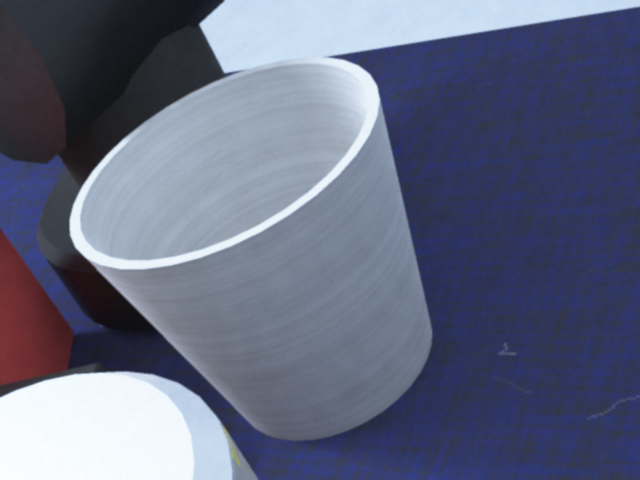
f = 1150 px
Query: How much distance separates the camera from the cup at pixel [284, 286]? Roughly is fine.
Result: 11 inches.
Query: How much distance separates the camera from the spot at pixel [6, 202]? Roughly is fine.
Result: 21 inches.
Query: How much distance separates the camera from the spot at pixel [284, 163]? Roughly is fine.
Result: 14 inches.
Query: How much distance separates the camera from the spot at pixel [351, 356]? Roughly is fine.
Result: 12 inches.
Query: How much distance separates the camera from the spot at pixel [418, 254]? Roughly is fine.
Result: 14 inches.
